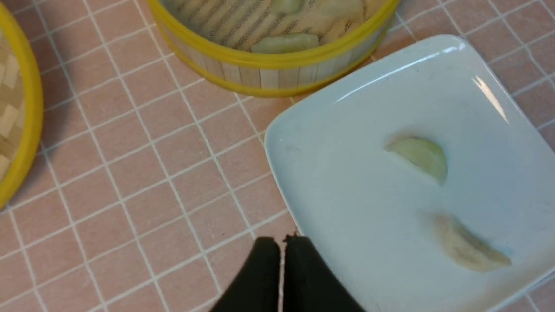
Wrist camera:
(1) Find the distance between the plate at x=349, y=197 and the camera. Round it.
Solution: 16 inches
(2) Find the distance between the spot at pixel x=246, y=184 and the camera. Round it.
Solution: 17 inches
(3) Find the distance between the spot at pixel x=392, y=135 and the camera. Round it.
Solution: 17 inches
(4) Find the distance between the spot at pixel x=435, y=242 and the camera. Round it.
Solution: 16 inches
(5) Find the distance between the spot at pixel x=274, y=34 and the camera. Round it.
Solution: 16 inches
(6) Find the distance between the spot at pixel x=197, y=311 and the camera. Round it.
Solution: 15 inches
